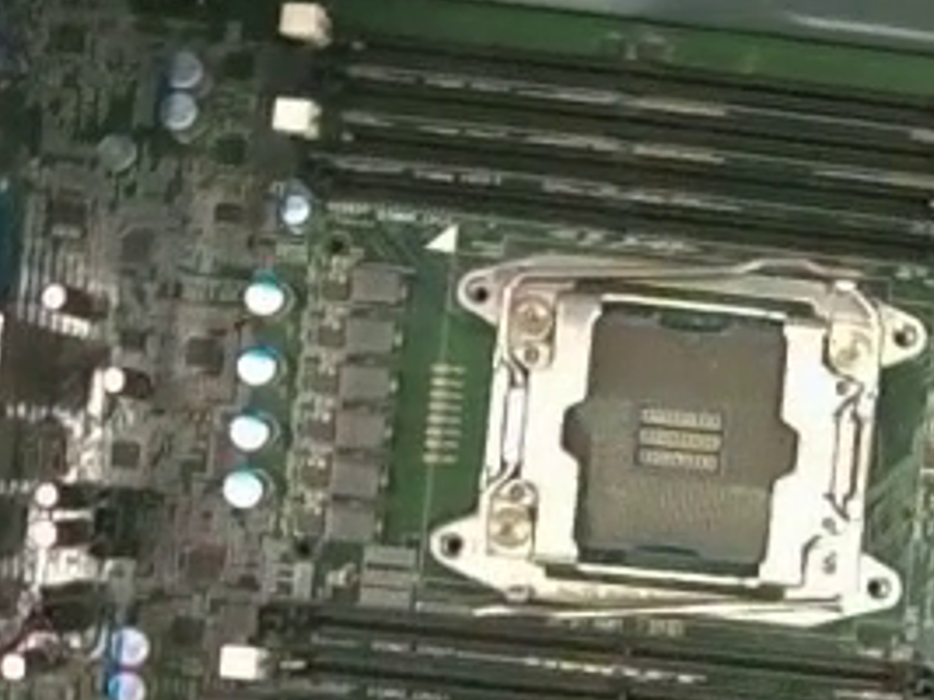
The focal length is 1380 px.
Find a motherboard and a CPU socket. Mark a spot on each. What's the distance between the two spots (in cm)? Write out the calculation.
Motherboard: pixel (533, 460), depth ~ 29.9 cm
CPU socket: pixel (680, 411), depth ~ 30.4 cm
Gap across the image ~ 3.4 cm
Depth gap = 30.4 - 29.9 = 0.5 cm
Straight-line distance = sqrt(gap across the image**2 + depth gap**2) = sqrt(3.4**2 + 0.5**2) = 3.4 cm
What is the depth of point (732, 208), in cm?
30.6
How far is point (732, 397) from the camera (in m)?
0.305
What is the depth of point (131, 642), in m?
0.294
